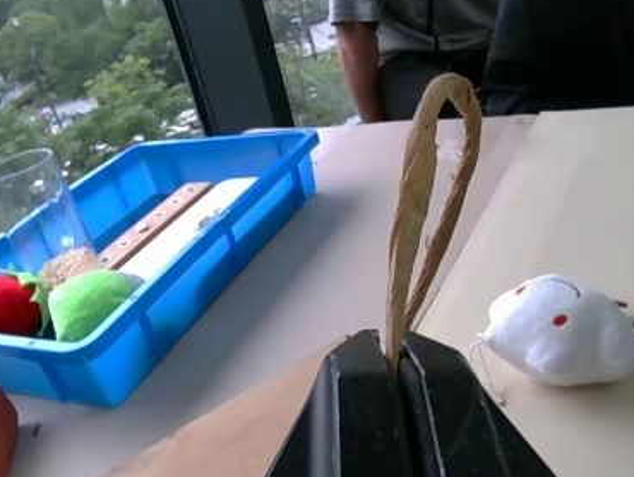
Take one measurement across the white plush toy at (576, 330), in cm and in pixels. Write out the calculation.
Physical size ≈ 5.3 cm
Endpoints: (551, 383), (596, 290)
Size in the image = sqrt((596 - 551)^2 + (383 - 290)^2) = 103 px
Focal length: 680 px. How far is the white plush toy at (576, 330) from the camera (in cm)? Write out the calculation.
Depth = focal length * physical size / size in the image = 680 * 5.3 / 103 = 35.0 cm
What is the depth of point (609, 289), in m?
0.42
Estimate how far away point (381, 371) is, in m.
0.08
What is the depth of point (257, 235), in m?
0.57
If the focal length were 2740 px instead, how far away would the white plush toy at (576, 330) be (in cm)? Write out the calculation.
Depth = focal length * physical size / size in the image = 2740 * 5.3 / 103 = 141.0 cm
